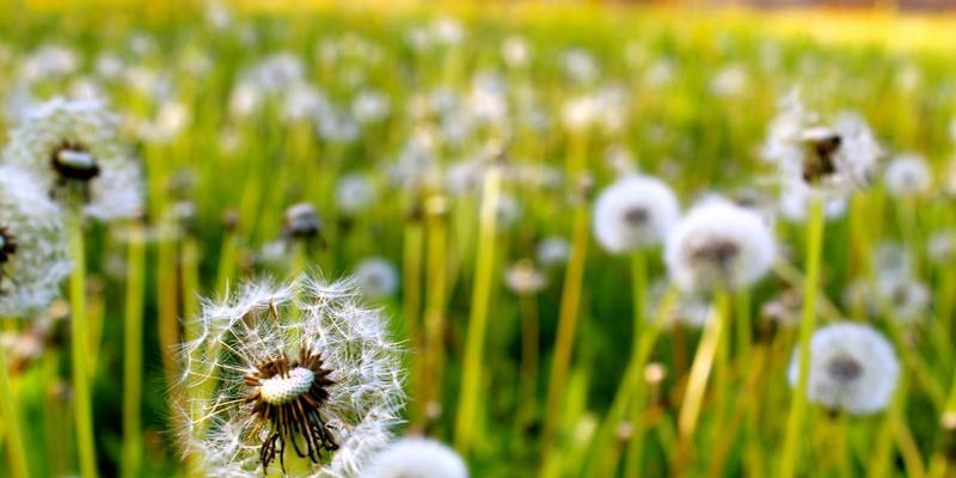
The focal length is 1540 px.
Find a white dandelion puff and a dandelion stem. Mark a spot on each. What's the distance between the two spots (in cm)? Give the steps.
White dandelion puff: pixel (849, 368), depth ~ 58.2 cm
Dandelion stem: pixel (568, 299), depth ~ 70.8 cm
Difference in the image plane ~ 10.1 cm
Depth difference = 70.8 - 58.2 = 12.6 cm
Straight-line distance = sqrt(difference in the image plane**2 + depth difference**2) = sqrt(10.1**2 + 12.6**2) = 16.1 cm
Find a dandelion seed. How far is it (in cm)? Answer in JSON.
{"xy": [821, 148], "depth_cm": 47.9}
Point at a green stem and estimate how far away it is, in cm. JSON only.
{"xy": [477, 312], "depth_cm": 62.3}
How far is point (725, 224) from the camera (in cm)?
59.8
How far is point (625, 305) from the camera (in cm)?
89.5
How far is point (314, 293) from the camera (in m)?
0.39
